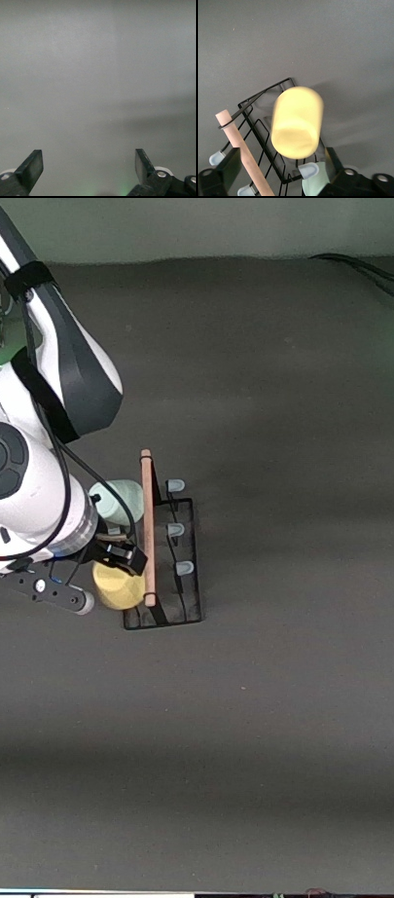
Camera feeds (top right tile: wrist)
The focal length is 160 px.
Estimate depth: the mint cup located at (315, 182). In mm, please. 284mm.
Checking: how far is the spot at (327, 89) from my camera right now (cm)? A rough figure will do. 34cm.
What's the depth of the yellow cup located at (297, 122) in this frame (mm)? 176mm.
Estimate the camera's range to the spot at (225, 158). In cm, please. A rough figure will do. 13cm.
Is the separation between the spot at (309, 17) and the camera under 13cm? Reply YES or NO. NO.
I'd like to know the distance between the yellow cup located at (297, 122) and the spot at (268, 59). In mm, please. 193mm.
